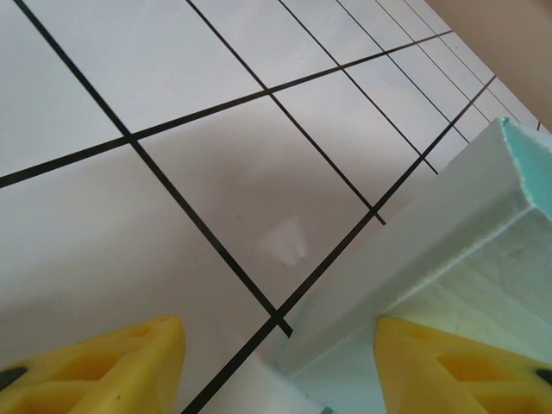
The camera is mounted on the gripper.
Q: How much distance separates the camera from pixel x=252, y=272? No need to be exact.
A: 15 cm
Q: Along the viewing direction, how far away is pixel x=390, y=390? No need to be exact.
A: 8 cm
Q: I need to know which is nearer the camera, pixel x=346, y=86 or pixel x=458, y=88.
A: pixel x=346, y=86
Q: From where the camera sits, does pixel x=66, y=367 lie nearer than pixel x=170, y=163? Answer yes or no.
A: yes
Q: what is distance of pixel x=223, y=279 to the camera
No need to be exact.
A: 14 cm
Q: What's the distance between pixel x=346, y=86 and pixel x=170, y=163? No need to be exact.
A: 18 cm
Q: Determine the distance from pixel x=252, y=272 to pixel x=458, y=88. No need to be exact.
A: 40 cm
